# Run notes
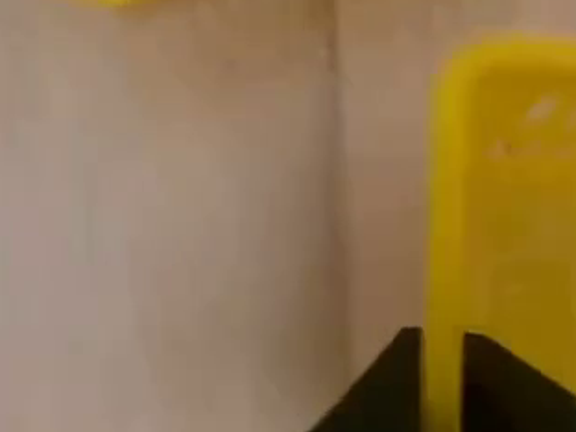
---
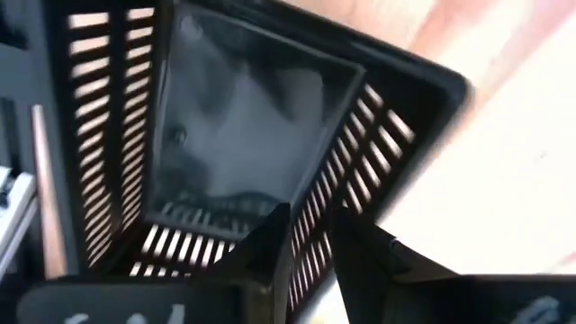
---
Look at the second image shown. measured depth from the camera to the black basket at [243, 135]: 140 mm
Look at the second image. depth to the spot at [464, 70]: 117 mm
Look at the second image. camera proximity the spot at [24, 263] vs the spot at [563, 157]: The spot at [563, 157]
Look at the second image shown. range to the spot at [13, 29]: 113 mm
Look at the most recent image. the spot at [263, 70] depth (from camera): 122 mm
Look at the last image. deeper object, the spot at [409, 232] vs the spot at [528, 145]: The spot at [409, 232]
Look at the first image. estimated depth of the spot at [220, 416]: 137 mm
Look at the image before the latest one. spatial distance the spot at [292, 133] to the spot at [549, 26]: 64 mm
